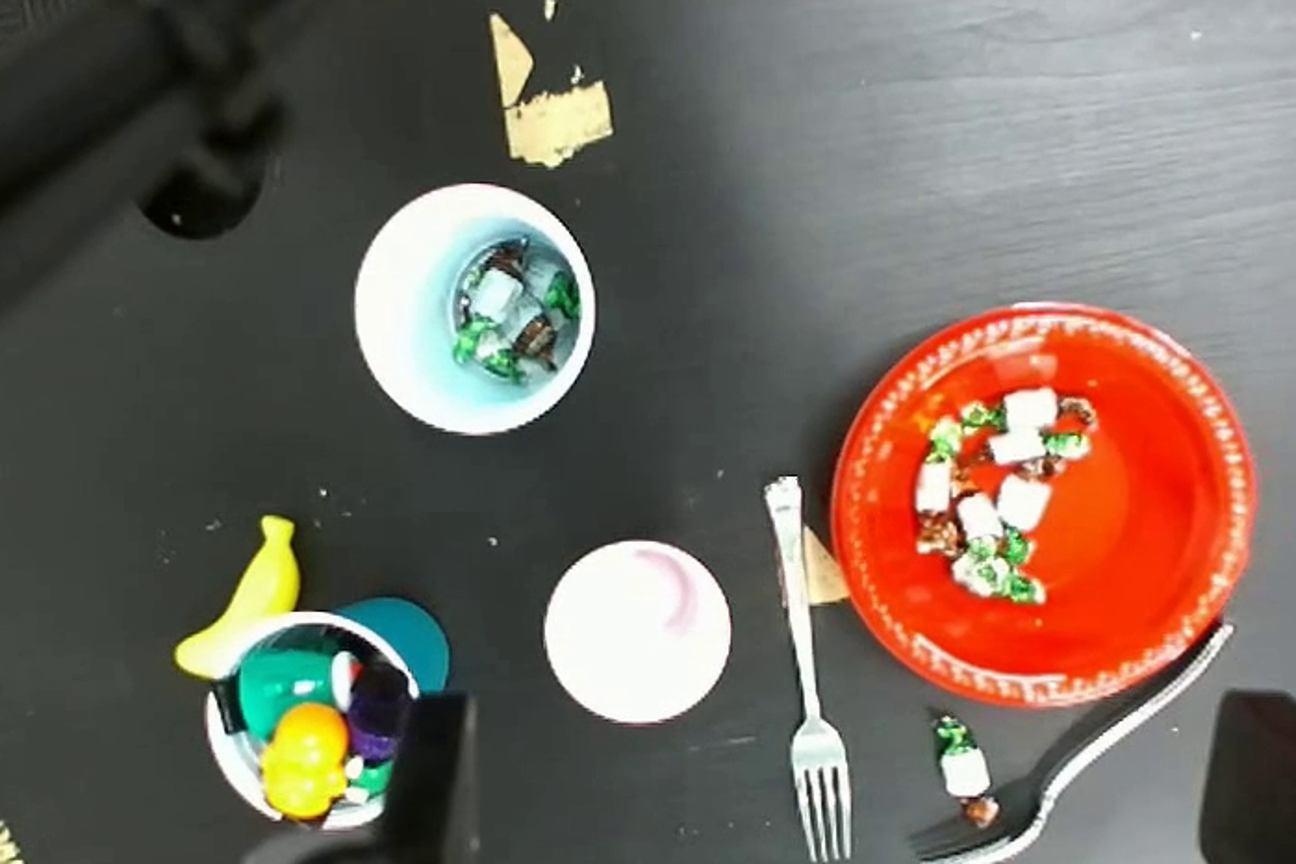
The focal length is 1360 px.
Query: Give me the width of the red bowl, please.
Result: 177 millimetres.
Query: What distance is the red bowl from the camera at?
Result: 629 millimetres.
